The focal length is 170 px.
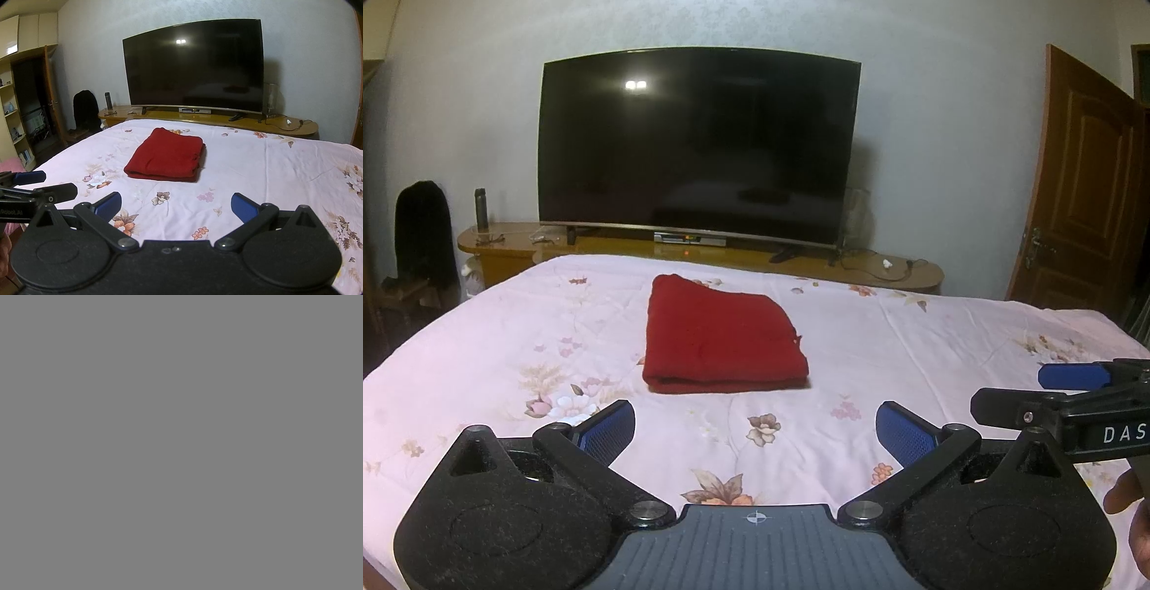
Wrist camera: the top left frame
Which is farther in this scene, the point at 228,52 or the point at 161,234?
the point at 228,52

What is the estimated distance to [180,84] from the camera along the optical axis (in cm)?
126.4

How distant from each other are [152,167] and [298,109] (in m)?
1.317

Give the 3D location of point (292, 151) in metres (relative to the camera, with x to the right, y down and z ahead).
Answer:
(0.446, -0.012, 0.544)

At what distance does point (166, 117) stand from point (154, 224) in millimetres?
1071

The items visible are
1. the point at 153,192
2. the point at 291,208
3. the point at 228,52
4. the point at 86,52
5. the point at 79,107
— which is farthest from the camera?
the point at 79,107

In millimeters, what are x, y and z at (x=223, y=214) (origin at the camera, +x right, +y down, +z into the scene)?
(104, 140, 361)

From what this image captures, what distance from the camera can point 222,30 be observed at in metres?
0.909

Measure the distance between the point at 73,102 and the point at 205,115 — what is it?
2.238 m

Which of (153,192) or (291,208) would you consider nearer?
(291,208)

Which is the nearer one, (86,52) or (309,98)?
(309,98)

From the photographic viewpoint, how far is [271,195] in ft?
1.230

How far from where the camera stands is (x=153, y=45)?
3.876 ft

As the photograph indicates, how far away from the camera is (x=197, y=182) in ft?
1.551

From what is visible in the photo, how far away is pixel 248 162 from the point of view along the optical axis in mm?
521

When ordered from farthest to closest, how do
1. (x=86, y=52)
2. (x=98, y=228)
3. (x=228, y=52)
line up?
(x=86, y=52), (x=228, y=52), (x=98, y=228)

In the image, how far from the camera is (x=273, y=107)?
1.110m

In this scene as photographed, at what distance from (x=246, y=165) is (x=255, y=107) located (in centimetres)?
75.6

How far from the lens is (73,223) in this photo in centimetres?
7.6

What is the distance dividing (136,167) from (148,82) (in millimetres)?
1109

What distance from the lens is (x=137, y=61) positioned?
1319 millimetres

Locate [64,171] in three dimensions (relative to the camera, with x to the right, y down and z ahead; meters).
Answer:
(-0.447, 0.069, 0.551)

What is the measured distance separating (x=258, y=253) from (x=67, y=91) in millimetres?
3302
